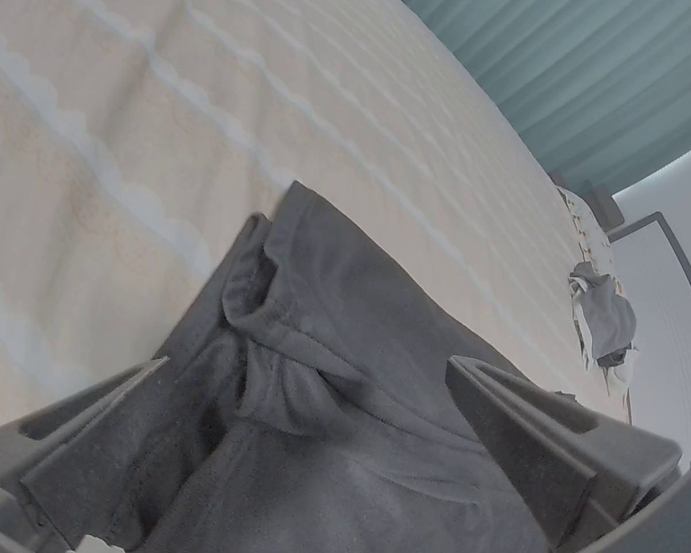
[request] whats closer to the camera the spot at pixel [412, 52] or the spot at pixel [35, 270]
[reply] The spot at pixel [35, 270]
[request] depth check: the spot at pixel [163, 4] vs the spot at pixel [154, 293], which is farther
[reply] The spot at pixel [163, 4]
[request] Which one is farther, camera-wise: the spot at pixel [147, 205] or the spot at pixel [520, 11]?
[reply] The spot at pixel [520, 11]
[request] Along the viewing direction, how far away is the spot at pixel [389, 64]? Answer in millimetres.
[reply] 377mm
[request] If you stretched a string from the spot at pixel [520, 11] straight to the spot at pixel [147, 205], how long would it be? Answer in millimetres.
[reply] 1694mm
